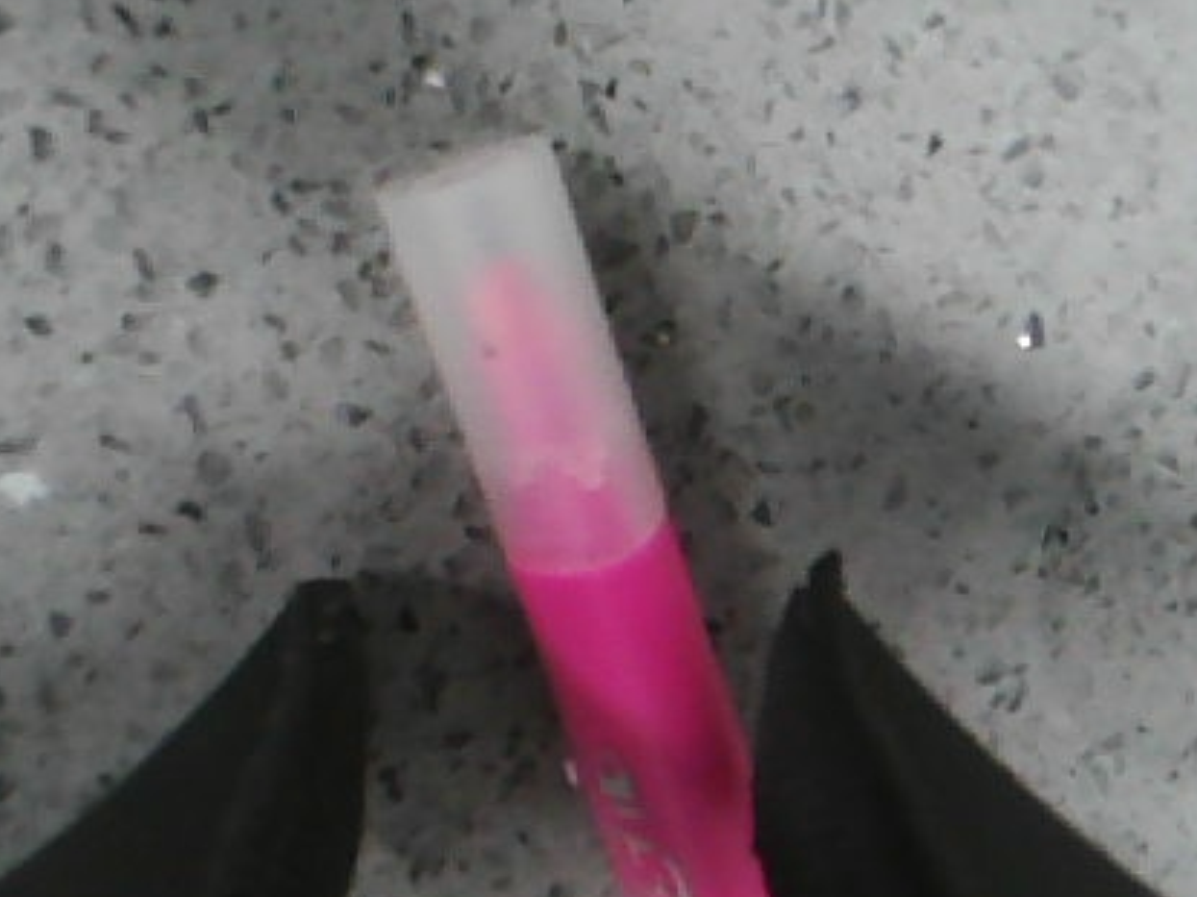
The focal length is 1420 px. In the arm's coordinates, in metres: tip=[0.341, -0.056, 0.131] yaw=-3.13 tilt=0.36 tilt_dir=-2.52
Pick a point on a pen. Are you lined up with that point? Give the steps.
Pen: at (592, 644)
Going straight down, the gripper lands at: (547, 652)
Offset right in the picture: about 0.003 m
Offset up in the picture: about 0.001 m
Picture right, in the arm's axes = (cos(yaw), sin(yaw)) = (cos(-3.13), sin(-3.13)) = (-1.000, -0.012)
Picture up, in the arm's axes = (-sin(yaw), cos(yaw)) = (0.012, -1.000)
Move = offset right * picture right + offset up * picture up = 0.003 * (-1.000, -0.012) + 0.001 * (0.012, -1.000) = (-0.003, -0.001) m
Goal = tip + move = (0.341, -0.056) + (-0.003, -0.001) = (0.338, -0.057) m
Length of the move = sqrt((-0.003)^2 + (-0.001)^2) = 0.003 m
Lined up (within 0.02 m)? 0.003 < 0.02, so yes
